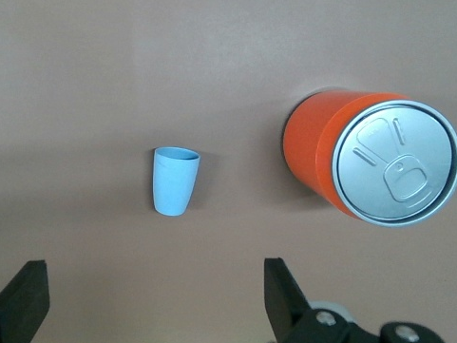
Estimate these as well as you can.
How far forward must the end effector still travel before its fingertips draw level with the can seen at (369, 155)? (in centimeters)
Ignoring sideways offset, the can seen at (369, 155) is ahead of the fingertips along the tool axis by 30.0 cm.
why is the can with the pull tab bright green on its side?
the can's side is actually orange, not green.
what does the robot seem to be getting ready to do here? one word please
grasping
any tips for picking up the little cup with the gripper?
pinch its sides gently
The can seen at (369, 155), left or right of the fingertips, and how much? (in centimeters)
The lateral move that lines the hand up with the can seen at (369, 155) is 25.3 cm right.
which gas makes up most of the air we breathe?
nitrogen
